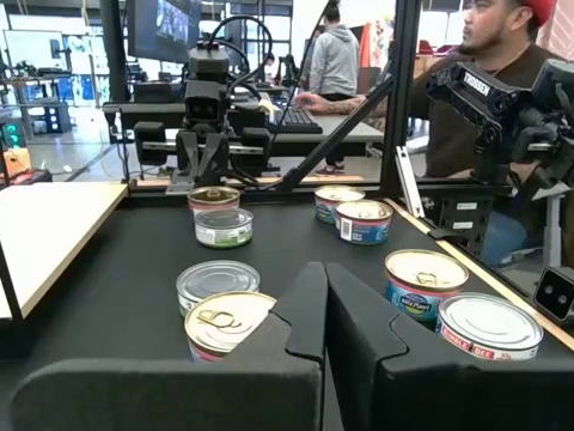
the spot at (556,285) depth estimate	39.3 centimetres
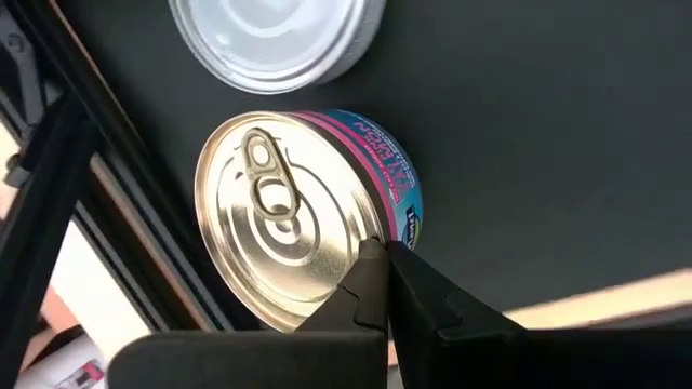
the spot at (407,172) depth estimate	13.3 centimetres
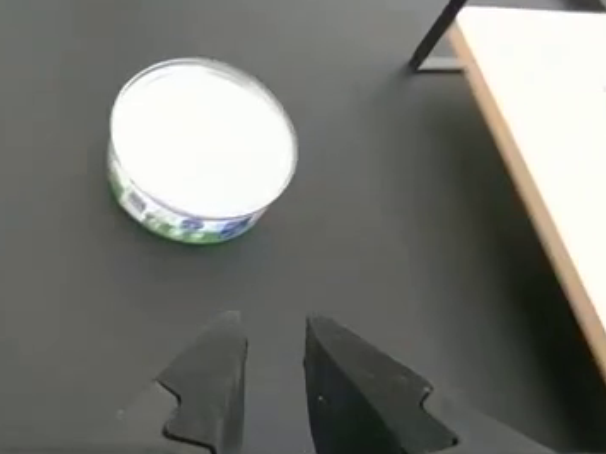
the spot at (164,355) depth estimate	23.1 centimetres
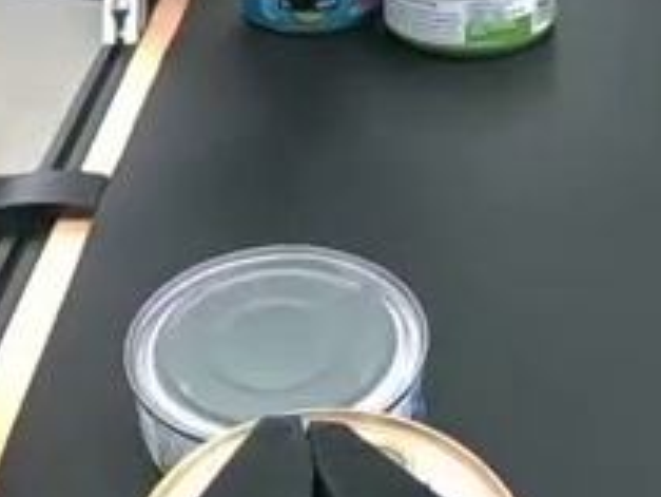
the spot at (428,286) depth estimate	36.2 centimetres
